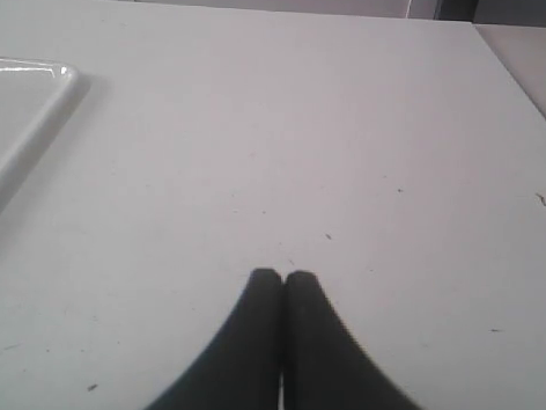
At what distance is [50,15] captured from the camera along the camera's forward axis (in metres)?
0.649

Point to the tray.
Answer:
(24, 140)

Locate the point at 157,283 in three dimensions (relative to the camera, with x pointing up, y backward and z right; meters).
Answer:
(-0.045, -0.341, -0.067)

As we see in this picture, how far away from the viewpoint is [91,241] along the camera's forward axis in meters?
0.366

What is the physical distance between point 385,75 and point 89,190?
32.2cm

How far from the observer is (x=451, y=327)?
1.073 ft

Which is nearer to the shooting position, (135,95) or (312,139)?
(312,139)

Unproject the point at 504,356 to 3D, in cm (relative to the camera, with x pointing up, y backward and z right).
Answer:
(-8.1, -31.4, 12.5)

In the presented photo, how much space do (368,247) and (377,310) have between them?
53mm

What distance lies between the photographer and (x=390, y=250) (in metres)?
0.372

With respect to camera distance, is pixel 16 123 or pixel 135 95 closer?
pixel 16 123

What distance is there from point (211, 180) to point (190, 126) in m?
0.078

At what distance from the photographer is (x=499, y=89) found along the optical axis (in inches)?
22.21

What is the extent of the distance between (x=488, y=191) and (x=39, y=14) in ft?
1.728

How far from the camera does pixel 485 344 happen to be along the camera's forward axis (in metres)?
0.319

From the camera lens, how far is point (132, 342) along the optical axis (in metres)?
0.308

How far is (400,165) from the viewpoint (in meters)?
0.450
